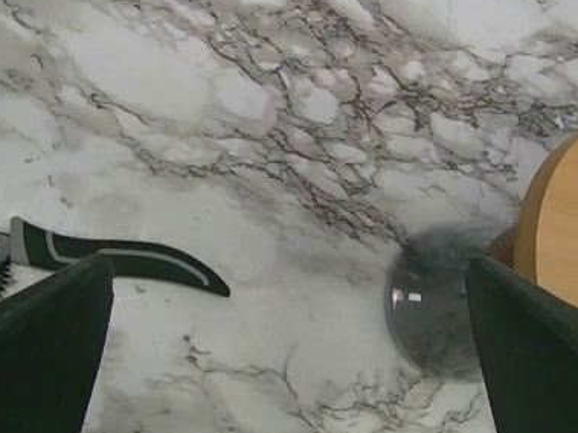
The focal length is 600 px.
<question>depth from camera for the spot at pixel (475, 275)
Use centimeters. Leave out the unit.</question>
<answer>14.1</answer>
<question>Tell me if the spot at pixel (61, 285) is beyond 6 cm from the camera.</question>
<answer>Yes.</answer>
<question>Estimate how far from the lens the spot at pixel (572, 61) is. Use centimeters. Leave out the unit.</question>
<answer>40.4</answer>
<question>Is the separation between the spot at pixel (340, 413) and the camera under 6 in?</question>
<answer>No.</answer>
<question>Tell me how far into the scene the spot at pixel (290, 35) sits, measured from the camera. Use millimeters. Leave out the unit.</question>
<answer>341</answer>
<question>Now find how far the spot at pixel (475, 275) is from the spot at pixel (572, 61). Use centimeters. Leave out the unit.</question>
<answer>32.9</answer>
